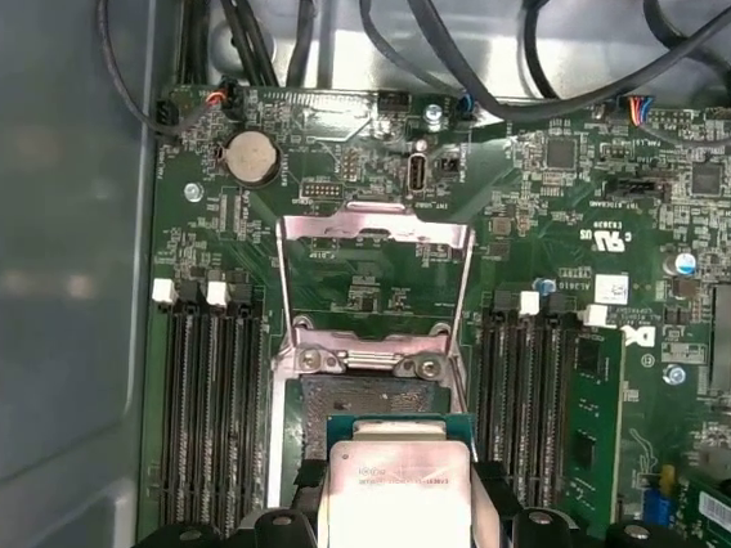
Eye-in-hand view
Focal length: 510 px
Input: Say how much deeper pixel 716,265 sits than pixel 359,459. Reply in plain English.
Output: Something like 46 millimetres.
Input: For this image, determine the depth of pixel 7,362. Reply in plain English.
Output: Approximately 133 millimetres.
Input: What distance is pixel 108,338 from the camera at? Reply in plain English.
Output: It's roughly 183 millimetres from the lens.
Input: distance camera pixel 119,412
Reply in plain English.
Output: About 192 millimetres.
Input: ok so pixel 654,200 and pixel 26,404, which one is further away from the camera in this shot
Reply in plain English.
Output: pixel 654,200
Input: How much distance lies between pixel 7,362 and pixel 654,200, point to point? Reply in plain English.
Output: The distance is about 226 millimetres.
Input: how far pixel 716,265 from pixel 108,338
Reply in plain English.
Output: My estimate is 233 millimetres.
